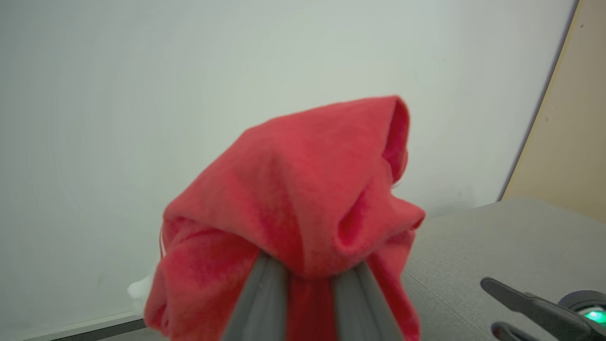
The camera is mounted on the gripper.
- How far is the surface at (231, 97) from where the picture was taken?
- 0.541m
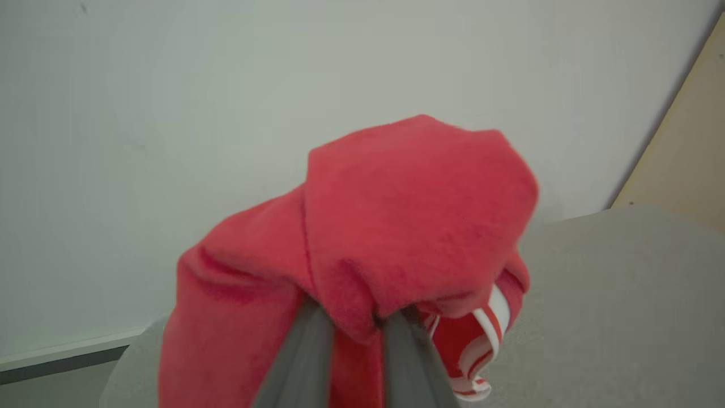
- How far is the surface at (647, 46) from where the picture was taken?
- 0.556m
